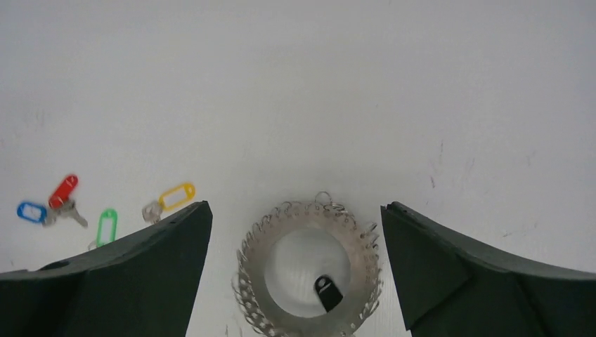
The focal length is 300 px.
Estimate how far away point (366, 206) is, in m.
0.333
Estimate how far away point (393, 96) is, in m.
0.357
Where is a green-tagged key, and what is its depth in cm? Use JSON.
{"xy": [108, 219], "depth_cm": 38.2}
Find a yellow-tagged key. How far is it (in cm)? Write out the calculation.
Pixel: (178, 196)
Edge pixels: (161, 204), (194, 188)
Apparent span = sqrt((194 - 161)^2 + (204 - 188)^2) = 37 px
Physical span: about 4.7 cm
Depth = focal length * physical span / apparent span = 300 * 4.7 / 37 = 38.1 cm
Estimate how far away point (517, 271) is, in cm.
6.6
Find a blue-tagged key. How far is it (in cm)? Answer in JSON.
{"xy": [31, 212], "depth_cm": 40.1}
